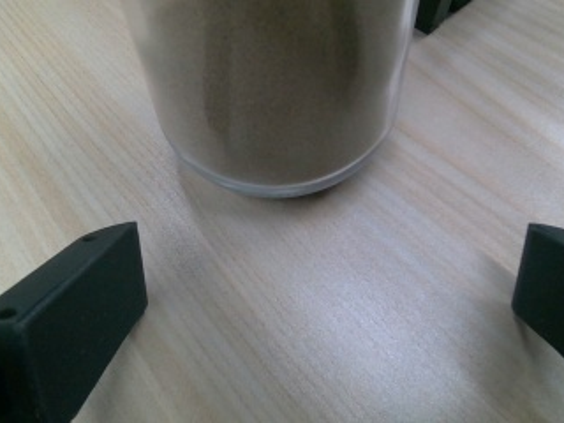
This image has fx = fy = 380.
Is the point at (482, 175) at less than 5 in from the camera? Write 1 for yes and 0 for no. 0
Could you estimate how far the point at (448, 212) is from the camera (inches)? Depth: 5.7 in.
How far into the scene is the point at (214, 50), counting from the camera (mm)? It's roughly 96 mm from the lens.
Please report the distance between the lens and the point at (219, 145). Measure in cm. Depth: 12.7 cm.
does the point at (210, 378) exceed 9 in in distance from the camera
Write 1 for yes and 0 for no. 0
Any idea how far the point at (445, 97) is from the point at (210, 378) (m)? Somewhere around 0.150 m.
